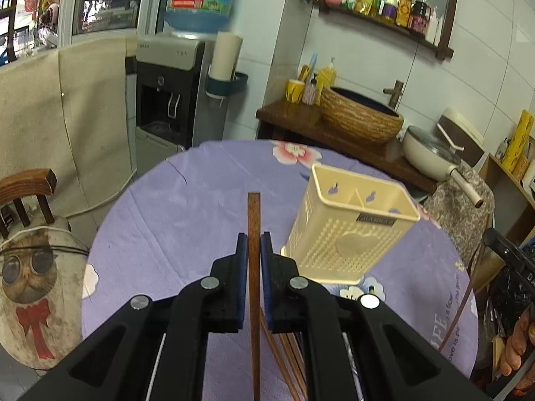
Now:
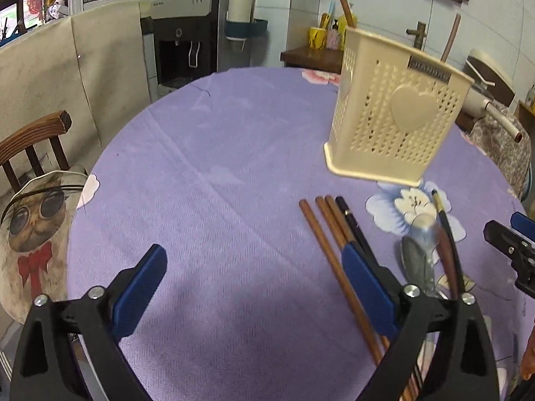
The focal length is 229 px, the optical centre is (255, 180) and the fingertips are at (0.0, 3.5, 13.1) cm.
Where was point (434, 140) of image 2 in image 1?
[373, 258]
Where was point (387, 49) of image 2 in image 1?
[340, 211]
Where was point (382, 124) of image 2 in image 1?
[327, 253]
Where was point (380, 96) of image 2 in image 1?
[328, 239]
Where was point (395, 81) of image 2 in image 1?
[342, 230]
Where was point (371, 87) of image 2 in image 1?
[321, 234]
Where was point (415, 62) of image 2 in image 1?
[364, 217]
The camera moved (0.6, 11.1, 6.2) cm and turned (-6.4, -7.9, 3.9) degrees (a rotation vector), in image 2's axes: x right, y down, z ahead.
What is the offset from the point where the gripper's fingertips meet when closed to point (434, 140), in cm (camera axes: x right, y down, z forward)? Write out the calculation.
Same point in image 1: (373, 258)
Lens distortion: too large to triangulate
Estimated depth: about 19.5 cm
Right of the camera: about 20.0 cm
Down from the camera: about -4.5 cm
Offset = (right, down, depth) - fingertips = (20.0, -4.5, 19.5) - (0.0, 3.5, 13.1) = (20.0, -8.0, 6.4) cm
Would the fingertips close on that exact spot? no
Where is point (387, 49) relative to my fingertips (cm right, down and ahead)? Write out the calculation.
Same point in image 1: (340, 211)
Lens distortion: too large to triangulate
Estimated depth: about 14.6 cm
Right of the camera: about 11.2 cm
Down from the camera: about -11.1 cm
Offset = (right, down, depth) - fingertips = (11.2, -11.1, 14.6) - (0.0, 3.5, 13.1) = (11.2, -14.6, 1.5) cm
Would the fingertips close on that exact spot? no
